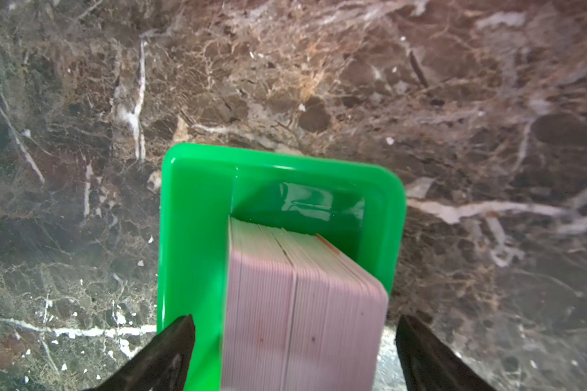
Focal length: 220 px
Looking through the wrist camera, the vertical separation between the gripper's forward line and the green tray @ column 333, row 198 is 1.5 inches up.
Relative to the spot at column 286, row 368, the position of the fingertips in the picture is higher.
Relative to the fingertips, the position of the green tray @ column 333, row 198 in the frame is higher.
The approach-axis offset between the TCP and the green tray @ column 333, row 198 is 1.5 inches.
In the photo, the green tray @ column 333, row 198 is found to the right of the gripper.
